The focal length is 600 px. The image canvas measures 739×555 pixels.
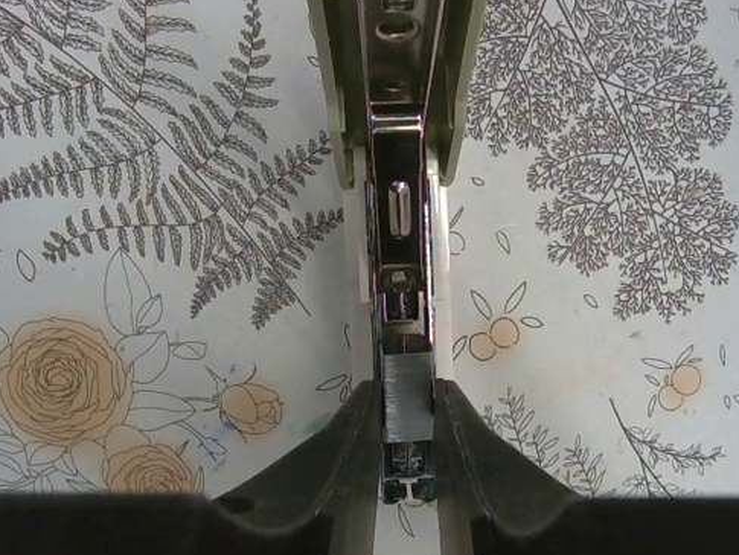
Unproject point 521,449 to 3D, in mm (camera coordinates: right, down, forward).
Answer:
(48, 54, 183)

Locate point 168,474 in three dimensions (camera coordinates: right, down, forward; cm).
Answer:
(-6.2, 6.1, 18.5)

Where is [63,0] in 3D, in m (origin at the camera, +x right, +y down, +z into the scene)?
(-0.085, -0.076, 0.176)

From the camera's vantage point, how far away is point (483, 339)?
18.1cm

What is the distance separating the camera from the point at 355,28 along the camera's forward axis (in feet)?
0.348

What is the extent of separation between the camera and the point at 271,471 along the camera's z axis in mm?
87

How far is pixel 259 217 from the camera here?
17.9 centimetres

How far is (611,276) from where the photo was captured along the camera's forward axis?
0.586 feet

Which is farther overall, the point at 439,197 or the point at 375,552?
the point at 375,552

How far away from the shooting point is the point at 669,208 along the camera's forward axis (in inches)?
6.97

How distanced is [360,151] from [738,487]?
162mm

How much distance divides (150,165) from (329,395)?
0.279 feet

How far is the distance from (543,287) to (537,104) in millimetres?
54

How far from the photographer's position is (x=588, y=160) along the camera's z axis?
6.95 inches

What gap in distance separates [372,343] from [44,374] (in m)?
0.101

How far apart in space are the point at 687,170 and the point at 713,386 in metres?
0.069

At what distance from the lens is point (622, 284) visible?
17.9 cm

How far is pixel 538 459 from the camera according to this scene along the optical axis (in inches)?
7.21

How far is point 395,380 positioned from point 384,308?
0.063ft
